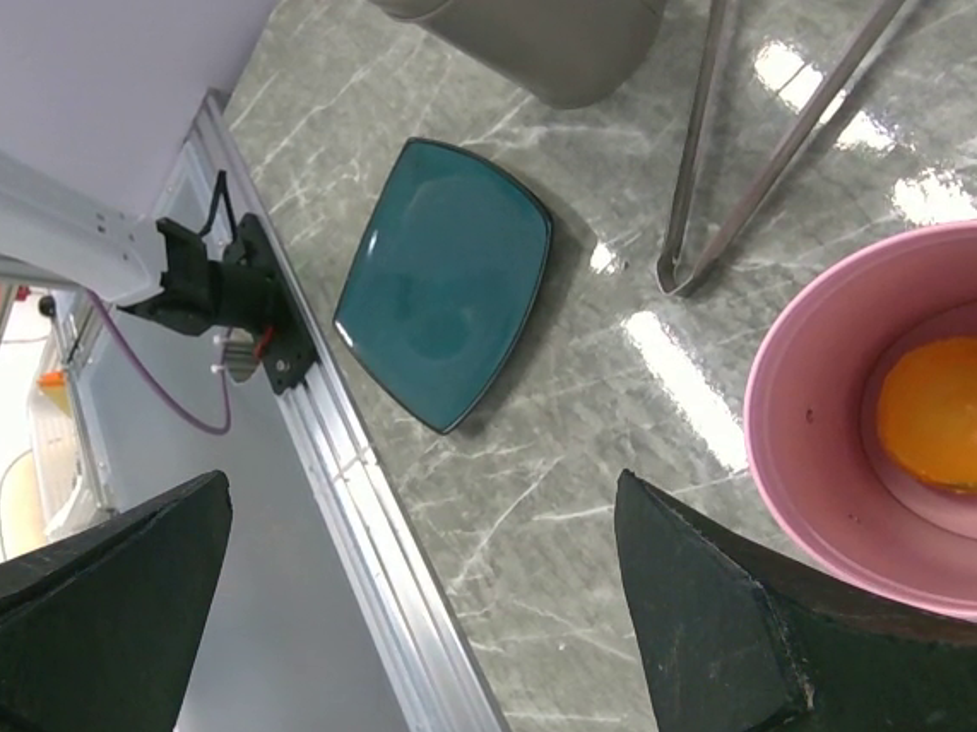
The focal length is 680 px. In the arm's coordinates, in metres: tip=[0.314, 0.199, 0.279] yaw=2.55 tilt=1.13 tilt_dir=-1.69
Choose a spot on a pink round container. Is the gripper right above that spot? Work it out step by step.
Pink round container: pixel (868, 543)
Where the gripper would land: (798, 465)
Offset right in the picture ≈ 0.051 m
Offset up in the picture ≈ -0.024 m
Picture right, in the arm's axes = (cos(yaw), sin(yaw)) = (cos(2.55), sin(2.55)) = (-0.830, 0.558)
Picture up, in the arm's axes = (-sin(yaw), cos(yaw)) = (-0.558, -0.830)
Move = offset right × picture right + offset up × picture up = 0.051 × (-0.830, 0.558) + (-0.024) × (-0.558, -0.830) = (-0.029, 0.048) m
Goal = tip + move = (0.314, 0.199) + (-0.029, 0.048) = (0.285, 0.247) m
Distance to move = √((-0.029)² + 0.048²) = 0.056 m
Lined up (within 0.02 m)? 0.056 ≥ 0.02, so no
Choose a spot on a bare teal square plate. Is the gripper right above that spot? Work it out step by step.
Bare teal square plate: pixel (447, 274)
Where the gripper would land: (798, 465)
Offset right in the picture ≈ -0.230 m
Offset up in the picture ≈ 0.137 m
Picture right, in the arm's axes = (cos(yaw), sin(yaw)) = (cos(2.55), sin(2.55)) = (-0.830, 0.558)
Picture up, in the arm's axes = (-sin(yaw), cos(yaw)) = (-0.558, -0.830)
Move = offset right × picture right + offset up × picture up = -0.230 × (-0.830, 0.558) + 0.137 × (-0.558, -0.830) = (0.114, -0.242) m
Goal = tip + move = (0.314, 0.199) + (0.114, -0.242) = (0.428, -0.043) m
Distance to move = √(0.114² + (-0.242)²) = 0.268 m
Lined up (within 0.02 m)? 0.268 ≥ 0.02, so no
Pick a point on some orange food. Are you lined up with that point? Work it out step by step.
Orange food: pixel (929, 392)
Where the gripper would land: (798, 465)
Offset right in the picture ≈ 0.062 m
Offset up in the picture ≈ 0.032 m
Picture right, in the arm's axes = (cos(yaw), sin(yaw)) = (cos(2.55), sin(2.55)) = (-0.830, 0.558)
Picture up, in the arm's axes = (-sin(yaw), cos(yaw)) = (-0.558, -0.830)
Move = offset right × picture right + offset up × picture up = 0.062 × (-0.830, 0.558) + 0.032 × (-0.558, -0.830) = (-0.069, 0.008) m
Goal = tip + move = (0.314, 0.199) + (-0.069, 0.008) = (0.245, 0.207) m
Distance to move = √((-0.069)² + 0.008²) = 0.069 m
Lined up (within 0.02 m)? 0.069 ≥ 0.02, so no
